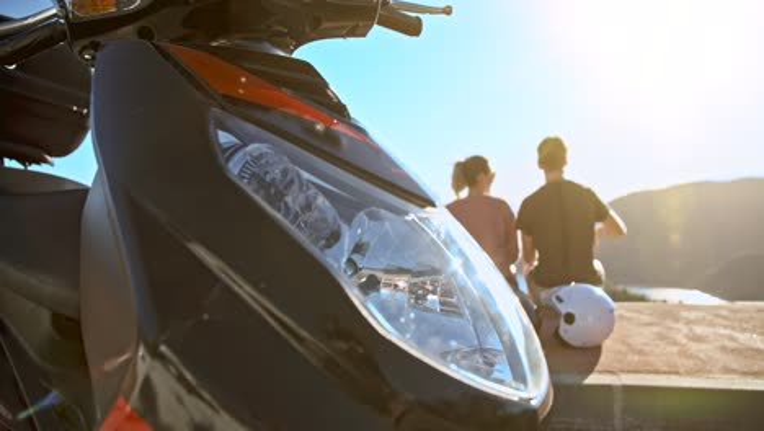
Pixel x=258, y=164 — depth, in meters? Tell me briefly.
Roughly 1.98 m from the viewpoint.
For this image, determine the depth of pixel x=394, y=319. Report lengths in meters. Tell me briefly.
The camera is 1.94 m from pixel x=394, y=319.
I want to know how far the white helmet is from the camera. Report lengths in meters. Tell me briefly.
Estimated at 4.02 m.
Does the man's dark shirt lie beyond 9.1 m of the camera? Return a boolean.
false
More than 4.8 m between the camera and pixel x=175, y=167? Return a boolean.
false
